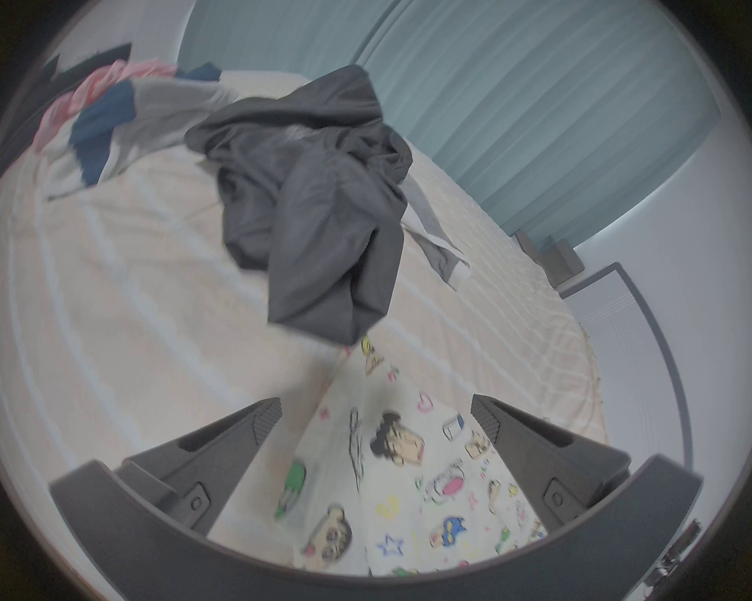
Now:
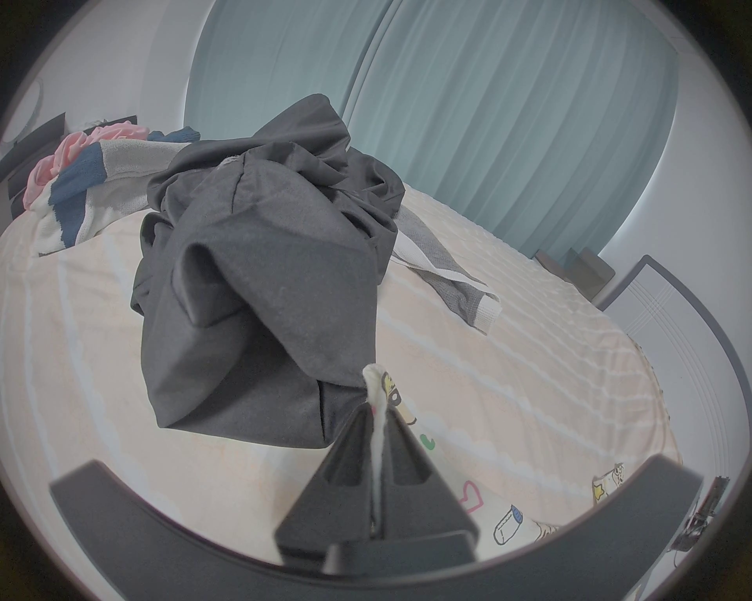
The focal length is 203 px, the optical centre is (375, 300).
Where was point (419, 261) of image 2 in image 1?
[414, 225]
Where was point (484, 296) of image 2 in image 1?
[459, 262]
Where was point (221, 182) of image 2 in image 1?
[311, 163]
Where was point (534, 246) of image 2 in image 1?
[516, 225]
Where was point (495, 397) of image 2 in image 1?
[455, 334]
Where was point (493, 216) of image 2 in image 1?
[484, 189]
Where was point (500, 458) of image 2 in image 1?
[454, 374]
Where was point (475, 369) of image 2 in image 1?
[444, 313]
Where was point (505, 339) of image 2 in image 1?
[469, 298]
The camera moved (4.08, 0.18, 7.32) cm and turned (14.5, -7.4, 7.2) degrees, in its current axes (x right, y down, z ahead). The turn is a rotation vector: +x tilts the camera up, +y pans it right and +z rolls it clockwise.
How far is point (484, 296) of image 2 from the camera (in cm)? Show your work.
In image 1: (459, 262)
Lens distortion: too large to triangulate
Estimated depth ≈ 24.3 cm
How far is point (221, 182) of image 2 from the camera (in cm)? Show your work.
In image 1: (311, 163)
Lens distortion: too large to triangulate
Estimated depth ≈ 8.0 cm
